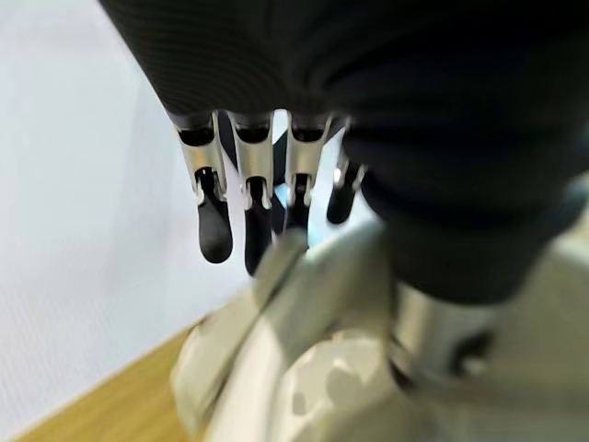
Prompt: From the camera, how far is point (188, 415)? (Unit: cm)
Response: roughly 11.3 centimeters

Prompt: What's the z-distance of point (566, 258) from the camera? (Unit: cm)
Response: roughly 9.6 centimeters

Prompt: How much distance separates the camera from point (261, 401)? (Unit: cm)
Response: roughly 10.6 centimeters

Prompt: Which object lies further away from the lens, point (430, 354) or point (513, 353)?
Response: point (513, 353)

